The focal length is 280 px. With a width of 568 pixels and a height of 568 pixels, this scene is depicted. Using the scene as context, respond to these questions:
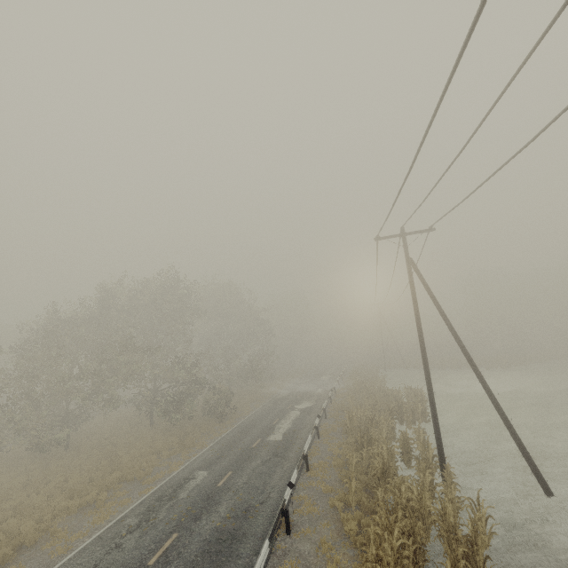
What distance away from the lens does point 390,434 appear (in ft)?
60.5

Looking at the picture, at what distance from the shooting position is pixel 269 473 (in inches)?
599

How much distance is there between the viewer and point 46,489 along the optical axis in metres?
16.5

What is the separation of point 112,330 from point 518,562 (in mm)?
28599

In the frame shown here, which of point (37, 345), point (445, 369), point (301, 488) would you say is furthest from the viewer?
point (445, 369)

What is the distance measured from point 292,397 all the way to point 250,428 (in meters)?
11.5

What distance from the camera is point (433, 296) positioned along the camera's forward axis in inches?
553

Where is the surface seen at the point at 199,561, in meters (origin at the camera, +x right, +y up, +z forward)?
(-2.81, -9.19, 9.41)

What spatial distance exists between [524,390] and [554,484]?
2097 centimetres

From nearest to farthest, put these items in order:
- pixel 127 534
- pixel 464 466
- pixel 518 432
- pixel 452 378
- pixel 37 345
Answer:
pixel 127 534, pixel 464 466, pixel 518 432, pixel 37 345, pixel 452 378

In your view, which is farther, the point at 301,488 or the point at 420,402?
the point at 420,402

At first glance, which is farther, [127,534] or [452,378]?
[452,378]

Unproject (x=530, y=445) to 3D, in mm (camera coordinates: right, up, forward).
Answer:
(14485, -9526, 16703)

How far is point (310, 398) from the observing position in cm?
3244

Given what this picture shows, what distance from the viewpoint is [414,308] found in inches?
560

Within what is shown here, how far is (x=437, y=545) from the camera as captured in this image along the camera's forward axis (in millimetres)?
9773

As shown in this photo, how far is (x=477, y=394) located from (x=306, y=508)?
26.3 m

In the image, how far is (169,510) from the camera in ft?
41.3

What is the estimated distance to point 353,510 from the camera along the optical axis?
1168 centimetres

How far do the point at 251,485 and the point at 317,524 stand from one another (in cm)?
430

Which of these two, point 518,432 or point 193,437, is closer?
point 518,432
